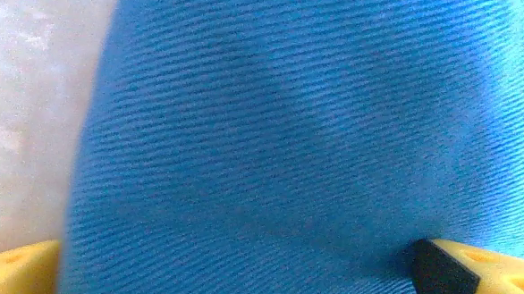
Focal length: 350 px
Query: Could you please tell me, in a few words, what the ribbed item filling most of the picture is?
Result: A blue piece of cloth
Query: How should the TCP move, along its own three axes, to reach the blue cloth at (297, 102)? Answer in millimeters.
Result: Move the gripper 12 mm right, 41 mm up and 8 mm forward.
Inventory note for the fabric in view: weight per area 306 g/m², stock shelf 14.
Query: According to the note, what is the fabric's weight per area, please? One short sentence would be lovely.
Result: The fabric's weight per area is 306 g/m².
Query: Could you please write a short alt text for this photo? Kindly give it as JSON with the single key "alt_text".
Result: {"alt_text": "Close-up of ribbed blue fabric on a pale surface, with yellow gripper tips at the lower corners"}
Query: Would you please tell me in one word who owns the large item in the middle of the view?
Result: Unknown
